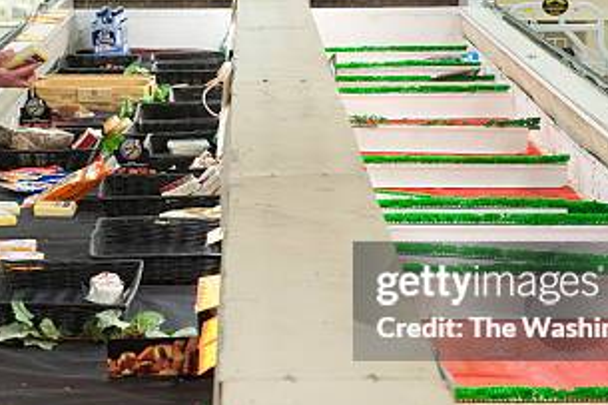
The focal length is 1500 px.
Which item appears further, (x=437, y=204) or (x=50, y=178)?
(x=50, y=178)

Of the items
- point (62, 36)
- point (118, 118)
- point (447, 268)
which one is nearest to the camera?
point (447, 268)

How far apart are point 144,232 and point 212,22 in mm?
3234

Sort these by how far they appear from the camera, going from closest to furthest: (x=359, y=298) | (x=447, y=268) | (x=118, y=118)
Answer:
(x=359, y=298) < (x=447, y=268) < (x=118, y=118)

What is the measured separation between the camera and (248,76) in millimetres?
3073

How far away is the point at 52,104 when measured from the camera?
4906 millimetres

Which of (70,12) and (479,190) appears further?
(70,12)

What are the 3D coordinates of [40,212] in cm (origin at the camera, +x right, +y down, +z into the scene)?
(-63, 2, 356)

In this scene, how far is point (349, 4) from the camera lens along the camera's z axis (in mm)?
6034

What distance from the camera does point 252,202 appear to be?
2.04 m

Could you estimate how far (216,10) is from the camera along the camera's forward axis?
20.9ft

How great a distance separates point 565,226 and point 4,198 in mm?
1499

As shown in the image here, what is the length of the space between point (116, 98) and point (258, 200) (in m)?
2.96

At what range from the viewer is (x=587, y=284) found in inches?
105

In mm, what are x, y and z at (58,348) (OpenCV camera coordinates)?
(-428, 254, 2609)

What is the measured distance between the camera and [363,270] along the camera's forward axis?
1754mm

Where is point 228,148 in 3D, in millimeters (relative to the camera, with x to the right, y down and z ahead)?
(-122, -86, 2400)

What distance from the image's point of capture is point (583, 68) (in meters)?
4.34

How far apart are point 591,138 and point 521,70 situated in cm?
90

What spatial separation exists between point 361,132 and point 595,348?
155cm

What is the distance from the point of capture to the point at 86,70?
5652mm

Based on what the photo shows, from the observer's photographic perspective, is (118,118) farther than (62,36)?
No

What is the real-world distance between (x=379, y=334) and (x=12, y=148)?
9.05 ft
